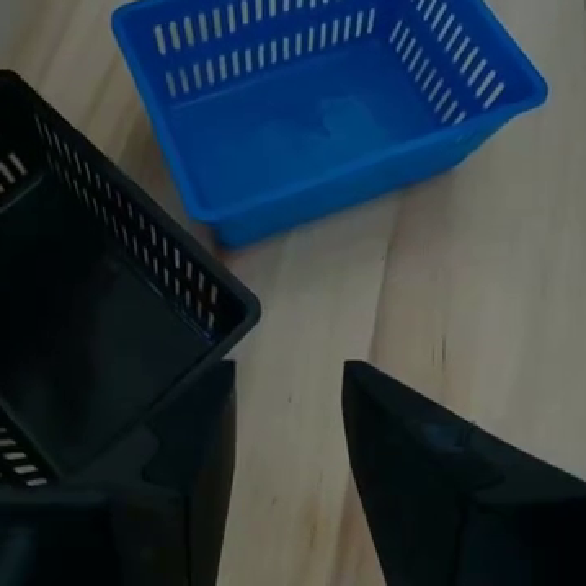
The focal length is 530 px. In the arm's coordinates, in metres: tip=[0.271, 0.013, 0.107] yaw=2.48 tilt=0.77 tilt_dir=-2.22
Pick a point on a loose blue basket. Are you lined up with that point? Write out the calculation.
Loose blue basket: pixel (327, 97)
Where the gripper would land, going straight down: (278, 461)
Offset right in the image ≈ 0.031 m
Offset up in the image ≈ 0.184 m
Image right, in the arm's axes = (cos(yaw), sin(yaw)) = (cos(2.48), sin(2.48)) = (-0.789, 0.614)
Image up, in the arm's axes = (-sin(yaw), cos(yaw)) = (-0.614, -0.789)
Move = offset right × image right + offset up × image up = 0.031 × (-0.789, 0.614) + 0.184 × (-0.614, -0.789) = (-0.137, -0.126) m
New position = tip + move = (0.271, 0.013) + (-0.137, -0.126) = (0.134, -0.113) m
Length of the move = √((-0.137)² + (-0.126)²) = 0.186 m
Lined up (within 0.02 m)? 0.186 ≥ 0.02, so no
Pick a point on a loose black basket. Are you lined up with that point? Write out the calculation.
Loose black basket: pixel (17, 309)
Where the gripper would land, going straight down: (278, 461)
Offset right in the image ≈ -0.117 m
Offset up in the image ≈ 0.065 m
Image right, in the arm's axes = (cos(yaw), sin(yaw)) = (cos(2.48), sin(2.48)) = (-0.789, 0.614)
Image up, in the arm's axes = (-sin(yaw), cos(yaw)) = (-0.614, -0.789)
Move = offset right × image right + offset up × image up = -0.117 × (-0.789, 0.614) + 0.065 × (-0.614, -0.789) = (0.052, -0.123) m
New position = tip + move = (0.271, 0.013) + (0.052, -0.123) = (0.323, -0.110) m
Length of the move = √(0.052² + (-0.123)²) = 0.134 m
Lined up (within 0.02 m)? 0.134 ≥ 0.02, so no
